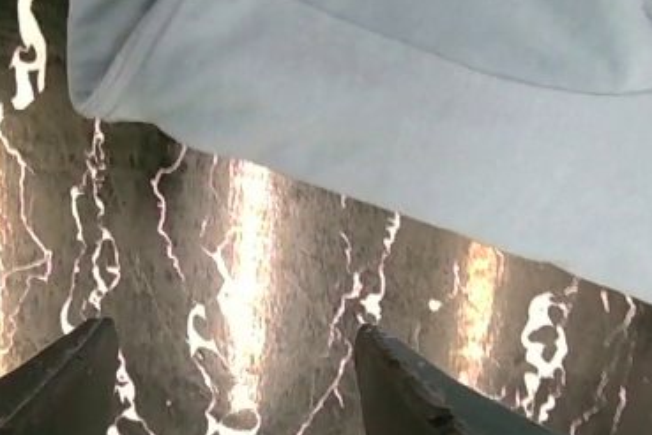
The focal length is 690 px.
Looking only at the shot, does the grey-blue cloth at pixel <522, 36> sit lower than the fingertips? no
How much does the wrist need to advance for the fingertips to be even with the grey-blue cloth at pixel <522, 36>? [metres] around 0.179 m
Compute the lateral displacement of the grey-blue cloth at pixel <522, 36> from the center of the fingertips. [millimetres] 120 mm to the right
